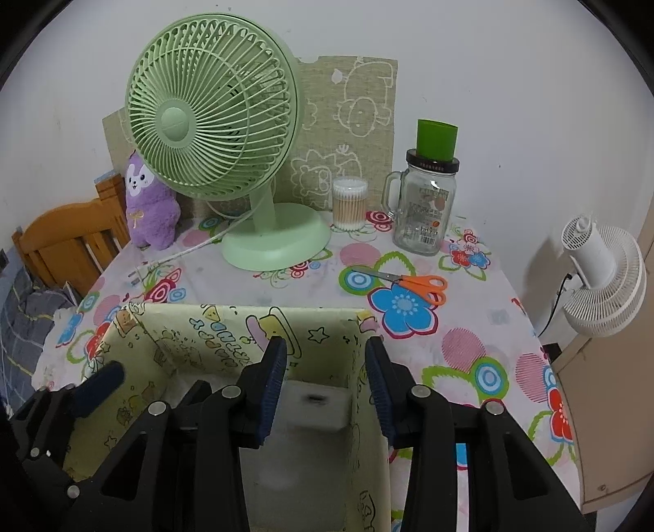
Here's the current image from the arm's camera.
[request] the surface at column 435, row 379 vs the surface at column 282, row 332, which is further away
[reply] surface at column 435, row 379
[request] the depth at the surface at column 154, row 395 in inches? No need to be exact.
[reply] 7
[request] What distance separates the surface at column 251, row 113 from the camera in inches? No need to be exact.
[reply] 7
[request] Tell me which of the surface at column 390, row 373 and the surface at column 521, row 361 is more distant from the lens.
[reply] surface at column 521, row 361
